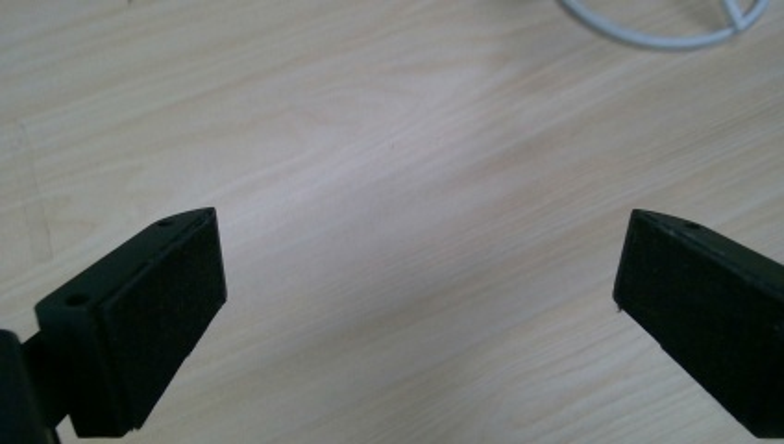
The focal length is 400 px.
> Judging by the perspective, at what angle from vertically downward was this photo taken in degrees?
around 18°
